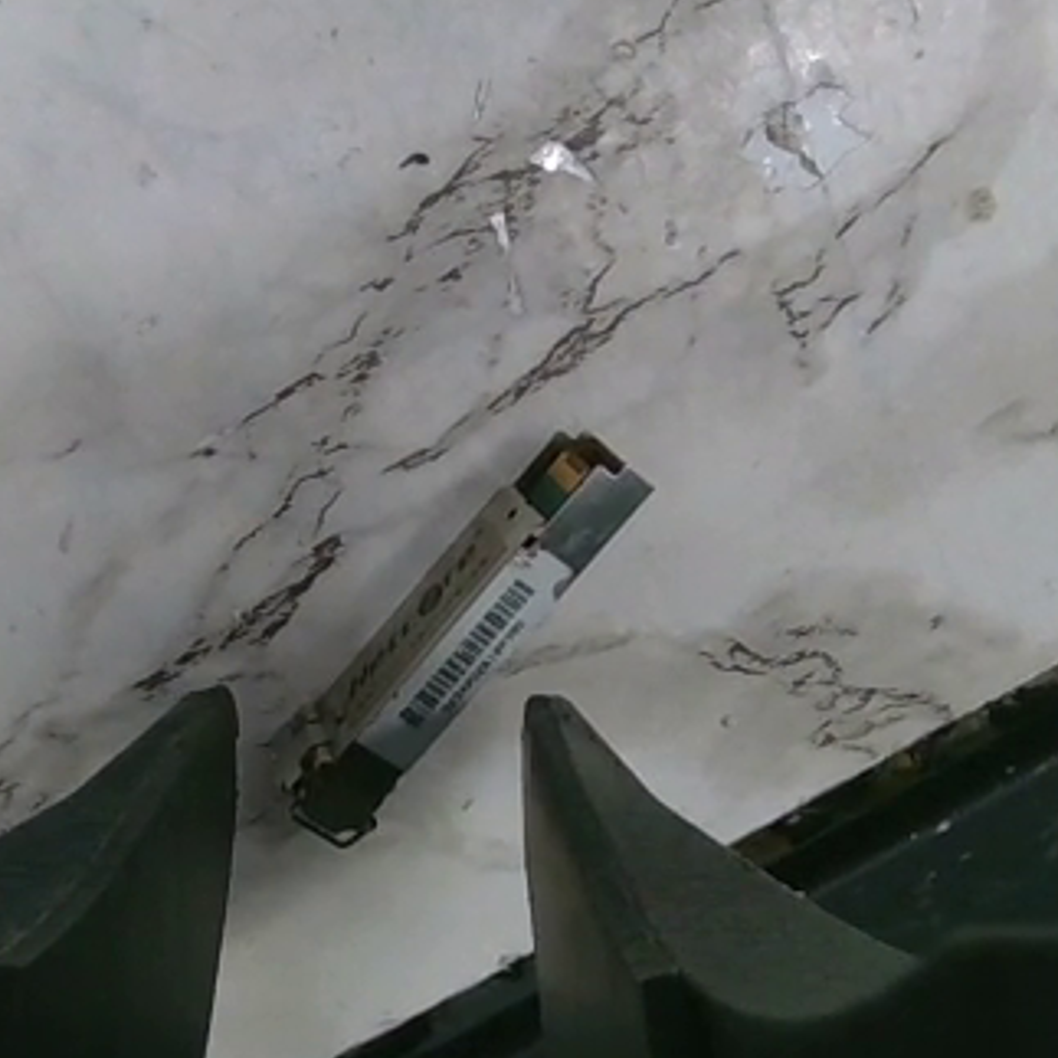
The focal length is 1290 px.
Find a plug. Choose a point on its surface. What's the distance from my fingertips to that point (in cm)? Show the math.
Where the fingertips would meet: at (378, 722), depth ≈ 14.9 cm
Plug: at (456, 633), depth ≈ 14.9 cm
Ahead = object depth − fingertip depth = 14.9 − 14.9 = 0.0 cm
Right of the fingertips ≈ 0.9 cm
Down from the fingertips ≈ -1.0 cm
Total distance = √(ahead² + right² + down²) = √(0.0² + 0.9² + (-1.0)²) = 1.3 cm
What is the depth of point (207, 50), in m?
0.129
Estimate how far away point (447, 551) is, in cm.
15.7
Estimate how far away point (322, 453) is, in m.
0.148
